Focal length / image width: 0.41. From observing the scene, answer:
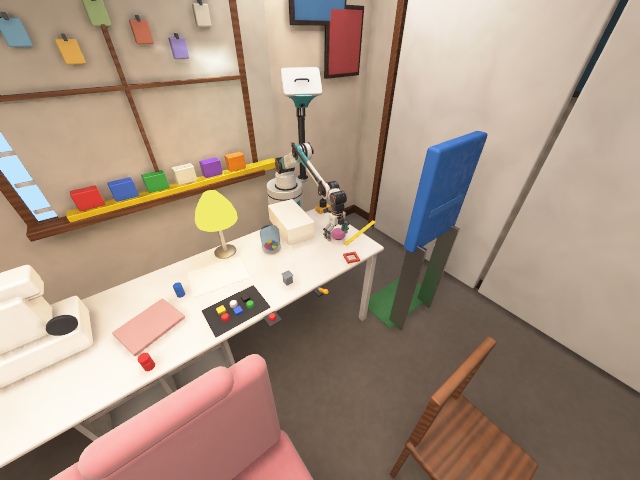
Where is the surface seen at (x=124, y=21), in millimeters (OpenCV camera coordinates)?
(-1062, -1187, 1509)

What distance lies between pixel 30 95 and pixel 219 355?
1.83 meters

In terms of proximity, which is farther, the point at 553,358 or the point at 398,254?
the point at 398,254

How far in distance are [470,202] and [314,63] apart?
5.806ft

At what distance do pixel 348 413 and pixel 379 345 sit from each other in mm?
555

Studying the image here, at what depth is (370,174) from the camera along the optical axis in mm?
3231

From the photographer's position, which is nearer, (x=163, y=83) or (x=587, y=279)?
(x=163, y=83)

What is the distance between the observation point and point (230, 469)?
1007 mm

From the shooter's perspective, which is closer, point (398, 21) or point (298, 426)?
point (298, 426)

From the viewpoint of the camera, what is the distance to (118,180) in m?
1.84

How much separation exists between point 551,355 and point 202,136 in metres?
3.08

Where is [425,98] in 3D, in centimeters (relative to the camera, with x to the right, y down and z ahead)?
(86.8, -116.4, 228.3)

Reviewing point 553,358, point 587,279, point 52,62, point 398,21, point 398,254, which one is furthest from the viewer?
point 398,254

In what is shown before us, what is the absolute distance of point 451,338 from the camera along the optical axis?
2.21 m

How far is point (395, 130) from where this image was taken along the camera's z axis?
2629 millimetres

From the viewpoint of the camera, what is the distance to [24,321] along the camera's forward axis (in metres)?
1.10

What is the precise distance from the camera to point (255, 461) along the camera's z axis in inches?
44.57

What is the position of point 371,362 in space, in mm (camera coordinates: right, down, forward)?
(381, 905, 2052)

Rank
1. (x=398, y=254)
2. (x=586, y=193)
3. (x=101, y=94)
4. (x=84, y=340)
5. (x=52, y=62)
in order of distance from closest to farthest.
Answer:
(x=84, y=340), (x=52, y=62), (x=101, y=94), (x=586, y=193), (x=398, y=254)

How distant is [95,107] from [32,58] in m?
0.29

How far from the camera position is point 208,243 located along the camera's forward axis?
260.7cm

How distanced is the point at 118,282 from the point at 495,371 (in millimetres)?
2985

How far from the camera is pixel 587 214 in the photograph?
5.693 feet
